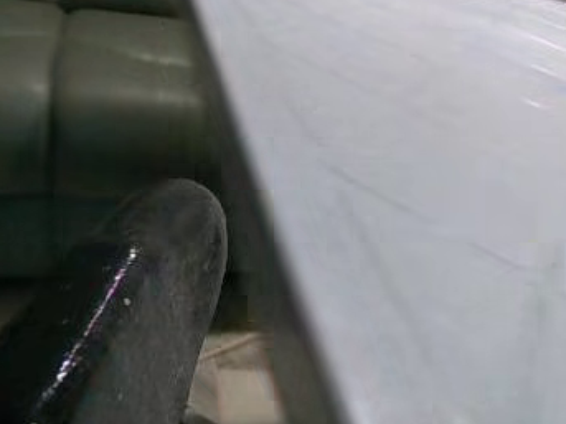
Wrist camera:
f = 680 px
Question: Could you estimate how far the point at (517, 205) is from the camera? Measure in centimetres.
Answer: 29.5cm.

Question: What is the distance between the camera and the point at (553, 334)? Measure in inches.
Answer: 8.5in.

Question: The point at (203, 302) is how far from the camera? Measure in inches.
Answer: 3.8in.

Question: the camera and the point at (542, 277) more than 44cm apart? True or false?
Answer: False.

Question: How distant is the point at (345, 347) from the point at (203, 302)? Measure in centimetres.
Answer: 10.5cm.

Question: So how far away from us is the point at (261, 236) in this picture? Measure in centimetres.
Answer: 25.4cm.

